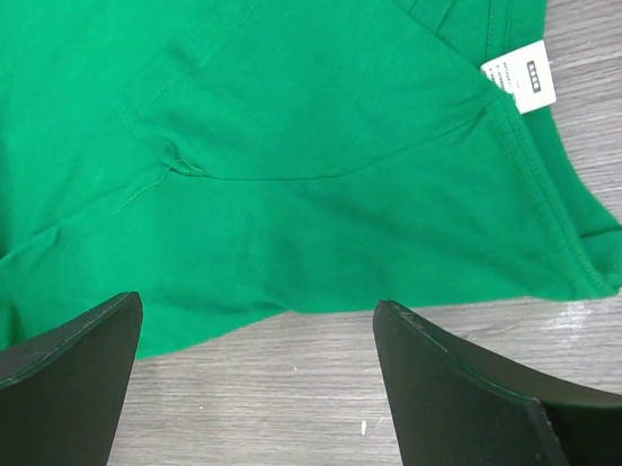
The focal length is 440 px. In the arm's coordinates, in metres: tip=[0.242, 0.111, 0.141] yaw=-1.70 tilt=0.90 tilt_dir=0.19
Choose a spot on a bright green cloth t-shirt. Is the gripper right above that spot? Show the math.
Bright green cloth t-shirt: pixel (239, 153)
Going straight down, the gripper lands at: (333, 278)
Gap right in the picture ≈ -0.060 m
Gap up in the picture ≈ 0.077 m
Picture right, in the arm's axes = (cos(yaw), sin(yaw)) = (cos(-1.70), sin(-1.70)) = (-0.129, -0.992)
Picture up, in the arm's axes = (-sin(yaw), cos(yaw)) = (0.992, -0.129)
Move = gap right * picture right + gap up * picture up = -0.060 * (-0.129, -0.992) + 0.077 * (0.992, -0.129) = (0.084, 0.050) m
Target = tip + move = (0.242, 0.111) + (0.084, 0.050) = (0.326, 0.161) m
Distance to move = sqrt(0.084^2 + 0.050^2) = 0.098 m
Lined up (within 0.02 m)? 0.098 >= 0.02, so no
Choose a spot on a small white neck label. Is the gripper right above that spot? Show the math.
Small white neck label: pixel (518, 80)
Going straight down, the gripper lands at: (333, 278)
Gap right in the picture ≈ 0.096 m
Gap up in the picture ≈ 0.106 m
Picture right, in the arm's axes = (cos(yaw), sin(yaw)) = (cos(-1.70), sin(-1.70)) = (-0.129, -0.992)
Picture up, in the arm's axes = (-sin(yaw), cos(yaw)) = (0.992, -0.129)
Move = gap right * picture right + gap up * picture up = 0.096 * (-0.129, -0.992) + 0.106 * (0.992, -0.129) = (0.093, -0.109) m
Target = tip + move = (0.242, 0.111) + (0.093, -0.109) = (0.335, 0.002) m
Distance to move = sqrt(0.093^2 + (-0.109)^2) = 0.143 m
Lined up (within 0.02 m)? 0.143 >= 0.02, so no
